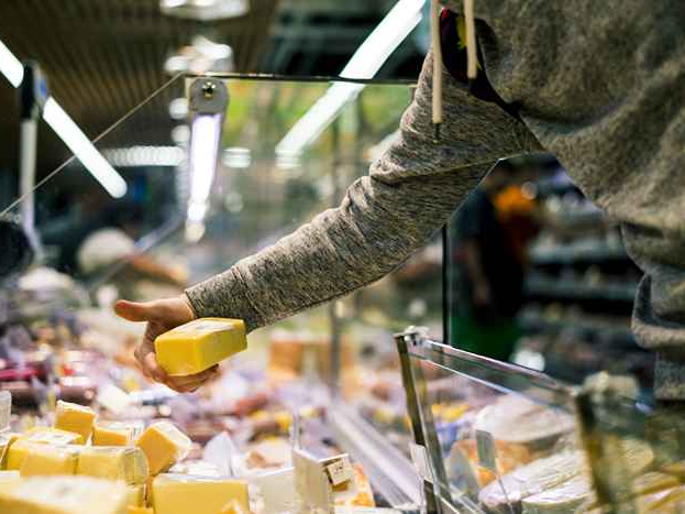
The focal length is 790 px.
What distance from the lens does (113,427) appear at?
1404 mm

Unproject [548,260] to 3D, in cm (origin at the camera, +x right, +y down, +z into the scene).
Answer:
(190, 3, 733)

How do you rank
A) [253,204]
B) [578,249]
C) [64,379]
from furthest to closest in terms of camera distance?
[578,249]
[253,204]
[64,379]

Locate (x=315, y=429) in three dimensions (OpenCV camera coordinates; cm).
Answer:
(-8, 52, 238)

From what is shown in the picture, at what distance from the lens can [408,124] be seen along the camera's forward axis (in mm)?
1297

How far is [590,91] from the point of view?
39.9 inches

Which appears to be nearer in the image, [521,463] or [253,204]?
[521,463]

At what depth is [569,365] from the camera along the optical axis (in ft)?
19.8

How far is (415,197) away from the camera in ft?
4.34

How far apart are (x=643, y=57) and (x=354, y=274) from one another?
1.93ft

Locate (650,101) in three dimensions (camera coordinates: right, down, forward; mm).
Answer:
(368, -185, 949)

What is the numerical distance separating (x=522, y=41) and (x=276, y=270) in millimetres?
547

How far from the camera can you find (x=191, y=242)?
467 cm

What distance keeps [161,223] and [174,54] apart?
1.34 metres

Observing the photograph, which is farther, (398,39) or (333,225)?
(398,39)

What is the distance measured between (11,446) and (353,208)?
0.66 metres

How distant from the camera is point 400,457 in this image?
6.52 feet

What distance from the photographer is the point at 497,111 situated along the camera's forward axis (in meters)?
1.23

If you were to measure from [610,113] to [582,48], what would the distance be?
0.09m

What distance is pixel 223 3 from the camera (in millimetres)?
3307

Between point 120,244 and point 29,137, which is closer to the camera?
point 29,137

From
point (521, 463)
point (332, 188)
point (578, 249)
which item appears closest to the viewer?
point (521, 463)

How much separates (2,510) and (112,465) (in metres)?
0.29
